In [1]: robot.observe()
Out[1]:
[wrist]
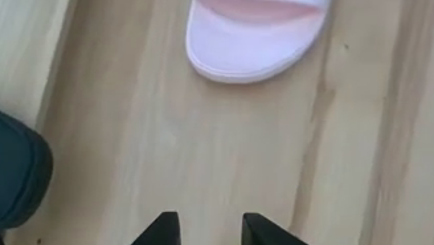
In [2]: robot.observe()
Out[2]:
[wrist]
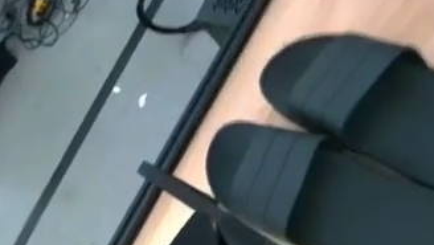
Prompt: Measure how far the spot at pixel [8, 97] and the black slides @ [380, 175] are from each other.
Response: 2278 mm

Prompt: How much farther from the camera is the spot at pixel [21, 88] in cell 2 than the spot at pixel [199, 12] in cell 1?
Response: 1876 mm

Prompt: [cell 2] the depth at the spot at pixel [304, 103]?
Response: 379 mm

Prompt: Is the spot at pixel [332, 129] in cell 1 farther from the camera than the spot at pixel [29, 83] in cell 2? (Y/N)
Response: N

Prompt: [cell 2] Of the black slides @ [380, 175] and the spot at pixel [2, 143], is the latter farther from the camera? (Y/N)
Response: Y

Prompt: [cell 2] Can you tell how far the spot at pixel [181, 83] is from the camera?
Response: 1687 mm

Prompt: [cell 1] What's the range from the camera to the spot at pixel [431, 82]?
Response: 328 mm

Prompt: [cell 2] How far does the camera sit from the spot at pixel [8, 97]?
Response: 2239 mm

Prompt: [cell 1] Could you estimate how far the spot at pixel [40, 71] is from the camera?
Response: 311 mm

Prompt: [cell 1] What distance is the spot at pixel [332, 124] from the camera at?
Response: 326 mm

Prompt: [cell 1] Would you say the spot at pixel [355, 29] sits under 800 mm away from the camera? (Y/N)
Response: Y

